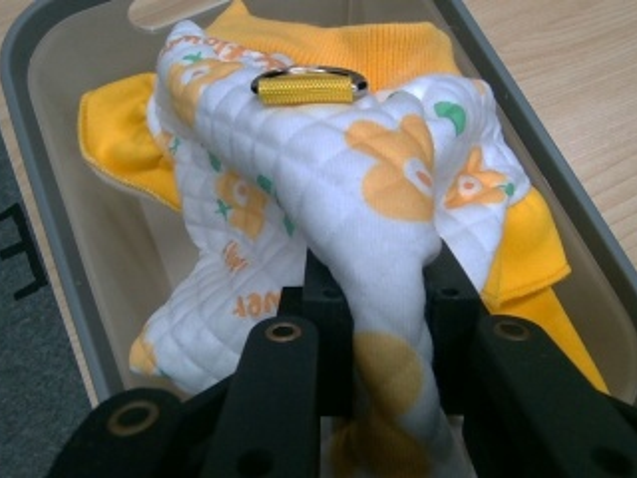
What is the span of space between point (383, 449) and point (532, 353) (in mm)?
32

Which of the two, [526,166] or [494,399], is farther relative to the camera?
[526,166]

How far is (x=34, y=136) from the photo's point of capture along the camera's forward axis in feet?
0.60

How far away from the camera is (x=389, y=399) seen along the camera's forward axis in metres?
0.08

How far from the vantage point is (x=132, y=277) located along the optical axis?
209 millimetres

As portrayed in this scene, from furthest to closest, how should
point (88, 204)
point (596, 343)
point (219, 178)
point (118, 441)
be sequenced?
point (88, 204), point (596, 343), point (219, 178), point (118, 441)

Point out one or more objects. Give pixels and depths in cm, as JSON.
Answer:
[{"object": "plain orange cloth", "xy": [375, 44], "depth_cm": 13.4}, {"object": "quilted cloth", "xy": [345, 190], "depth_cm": 8.3}, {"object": "bin", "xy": [56, 228], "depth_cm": 17.0}]

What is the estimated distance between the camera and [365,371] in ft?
0.26

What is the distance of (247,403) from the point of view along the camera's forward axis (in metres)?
0.06

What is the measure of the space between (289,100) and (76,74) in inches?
7.37

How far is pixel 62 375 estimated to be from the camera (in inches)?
33.58

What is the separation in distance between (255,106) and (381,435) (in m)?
0.07

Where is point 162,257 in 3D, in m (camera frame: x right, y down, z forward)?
(-0.090, 0.011, 0.252)

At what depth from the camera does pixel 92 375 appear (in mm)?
155

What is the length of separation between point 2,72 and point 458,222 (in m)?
0.20

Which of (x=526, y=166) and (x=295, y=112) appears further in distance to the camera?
(x=526, y=166)

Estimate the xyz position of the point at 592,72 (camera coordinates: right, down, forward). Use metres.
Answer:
(0.177, -0.108, 0.273)

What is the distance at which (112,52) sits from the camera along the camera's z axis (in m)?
0.23
